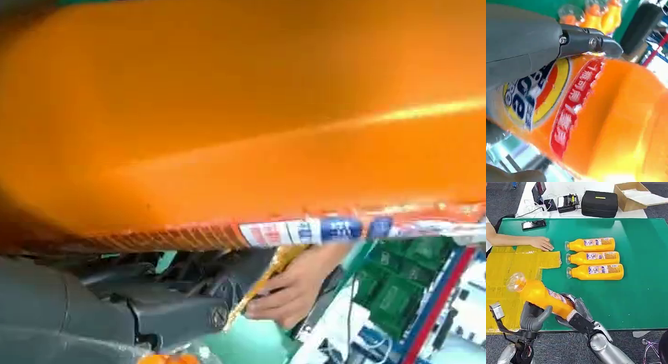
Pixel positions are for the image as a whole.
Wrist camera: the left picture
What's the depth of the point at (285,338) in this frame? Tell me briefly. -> It's about 0.685m away.
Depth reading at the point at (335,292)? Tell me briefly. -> Close to 0.756m.
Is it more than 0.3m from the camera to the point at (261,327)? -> yep
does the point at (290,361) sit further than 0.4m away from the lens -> yep
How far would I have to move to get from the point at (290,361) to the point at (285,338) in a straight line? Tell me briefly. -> Approximately 0.091m.
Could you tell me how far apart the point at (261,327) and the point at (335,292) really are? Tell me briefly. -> Roughly 0.223m in a straight line.
